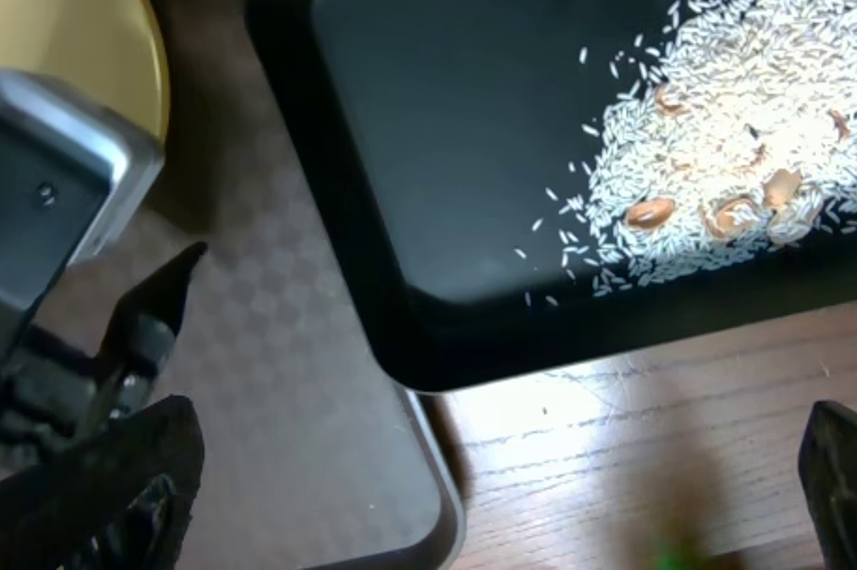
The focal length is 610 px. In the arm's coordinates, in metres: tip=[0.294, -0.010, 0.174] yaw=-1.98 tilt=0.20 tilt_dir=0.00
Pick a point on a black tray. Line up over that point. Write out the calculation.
Black tray: at (434, 4)
Spot straight below the gripper: (528, 209)
Error right in the picture ≈ -0.041 m
Error up in the picture ≈ 0.086 m
Picture right, in the arm's axes = (cos(yaw), sin(yaw)) = (cos(-1.98), sin(-1.98)) = (-0.398, -0.917)
Picture up, in the arm's axes = (-sin(yaw), cos(yaw)) = (0.917, -0.398)
Move = error right × picture right + error up × picture up = -0.041 × (-0.398, -0.917) + 0.086 × (0.917, -0.398) = (0.095, 0.003) m
Target = tip + move = (0.294, -0.010) + (0.095, 0.003) = (0.389, -0.007) m
Length of the move = √(0.095² + 0.003²) = 0.095 m
Already lined up (within 0.02 m)? 0.095 ≥ 0.02, so no
